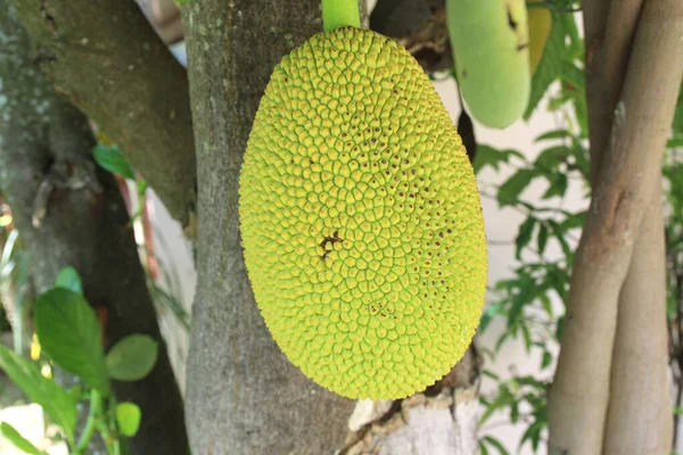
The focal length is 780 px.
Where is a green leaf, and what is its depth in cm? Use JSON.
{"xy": [548, 66], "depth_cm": 97.4}
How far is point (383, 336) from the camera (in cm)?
58.6
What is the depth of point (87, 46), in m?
0.795
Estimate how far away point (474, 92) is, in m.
0.748
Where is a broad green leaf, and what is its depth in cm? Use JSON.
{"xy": [72, 336], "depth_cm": 83.7}
